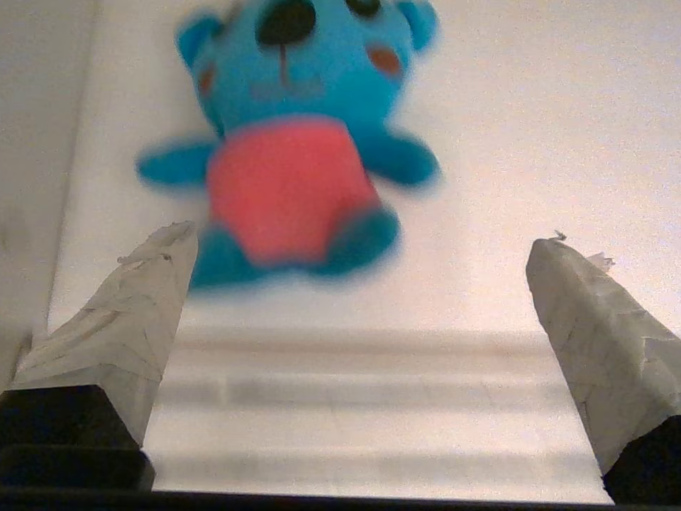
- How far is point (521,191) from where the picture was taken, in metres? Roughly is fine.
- 0.30 m
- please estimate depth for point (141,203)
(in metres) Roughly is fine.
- 0.26 m
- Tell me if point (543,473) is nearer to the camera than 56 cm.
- yes
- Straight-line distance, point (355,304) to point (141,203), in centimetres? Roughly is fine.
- 13 cm
